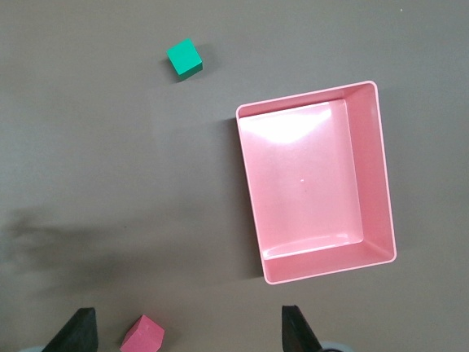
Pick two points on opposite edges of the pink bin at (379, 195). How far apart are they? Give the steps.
Physical span ≈ 25.1 cm
Edges: (250, 195), (386, 171)
Apparent span = sqrt((386 - 250)^2 + (195 - 171)^2) = 138 px
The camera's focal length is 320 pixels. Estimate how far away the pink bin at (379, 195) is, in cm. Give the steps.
Distance from the camera = focal length * physical span / apparent span = 320 * 25.1 / 138 = 58.2 cm
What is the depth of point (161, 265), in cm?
66.7
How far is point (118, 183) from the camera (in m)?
0.64
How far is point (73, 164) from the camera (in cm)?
63.6
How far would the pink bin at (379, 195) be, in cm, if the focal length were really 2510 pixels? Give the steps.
Distance from the camera = focal length * physical span / apparent span = 2510 * 25.1 / 138 = 456.5 cm
